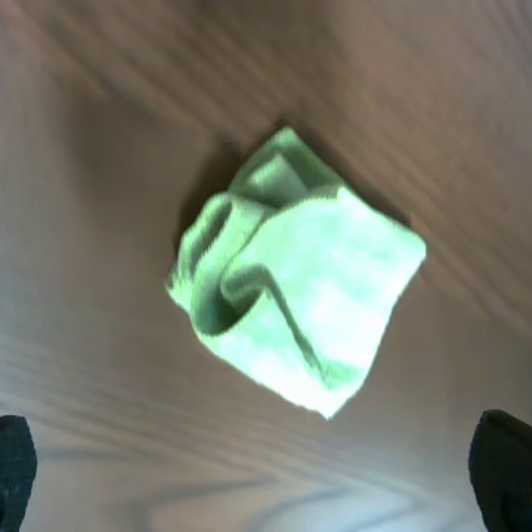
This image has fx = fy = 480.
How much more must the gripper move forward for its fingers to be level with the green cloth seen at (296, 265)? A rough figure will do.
16 cm along the approach axis.
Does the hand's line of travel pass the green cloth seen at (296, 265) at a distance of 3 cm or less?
No
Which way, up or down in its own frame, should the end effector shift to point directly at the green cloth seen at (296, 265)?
You'd move down.
